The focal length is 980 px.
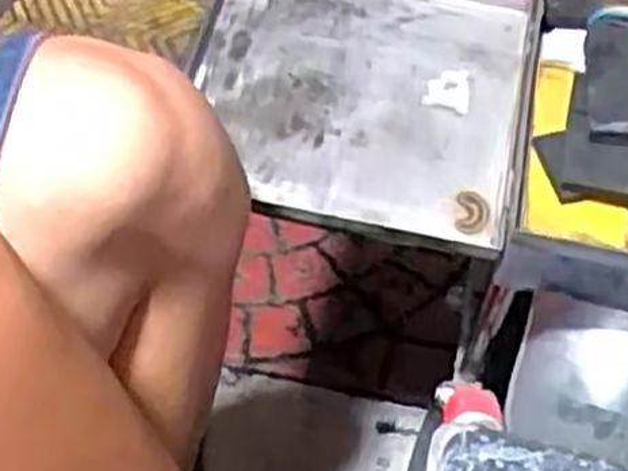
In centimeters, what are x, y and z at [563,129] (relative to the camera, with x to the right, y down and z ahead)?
(13.9, -5.9, 54.8)

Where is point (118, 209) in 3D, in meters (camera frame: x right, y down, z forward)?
(-0.077, -0.010, 0.387)

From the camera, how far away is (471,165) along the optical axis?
0.56 m

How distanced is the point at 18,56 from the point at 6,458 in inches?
6.52

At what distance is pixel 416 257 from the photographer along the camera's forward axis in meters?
0.94

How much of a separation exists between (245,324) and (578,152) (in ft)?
1.47

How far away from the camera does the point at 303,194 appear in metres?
0.54

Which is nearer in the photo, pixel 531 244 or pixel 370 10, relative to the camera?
pixel 531 244

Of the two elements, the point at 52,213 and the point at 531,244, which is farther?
the point at 531,244

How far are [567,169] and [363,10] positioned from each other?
17.8cm

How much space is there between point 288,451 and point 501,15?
398mm

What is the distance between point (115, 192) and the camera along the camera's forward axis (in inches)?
15.01

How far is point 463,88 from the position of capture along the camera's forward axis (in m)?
0.59

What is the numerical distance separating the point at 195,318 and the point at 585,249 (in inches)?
8.00

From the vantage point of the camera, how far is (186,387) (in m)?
0.49

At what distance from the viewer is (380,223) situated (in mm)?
537

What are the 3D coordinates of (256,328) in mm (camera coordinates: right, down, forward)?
(-52, 84, 898)

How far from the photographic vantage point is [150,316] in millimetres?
432

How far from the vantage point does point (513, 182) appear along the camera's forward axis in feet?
1.75

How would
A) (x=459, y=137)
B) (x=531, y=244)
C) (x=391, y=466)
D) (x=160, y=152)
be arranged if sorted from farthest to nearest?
(x=391, y=466)
(x=459, y=137)
(x=531, y=244)
(x=160, y=152)

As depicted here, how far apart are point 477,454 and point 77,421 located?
26.6 centimetres

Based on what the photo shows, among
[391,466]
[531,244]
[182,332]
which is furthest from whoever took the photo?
[391,466]

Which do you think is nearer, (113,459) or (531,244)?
(113,459)
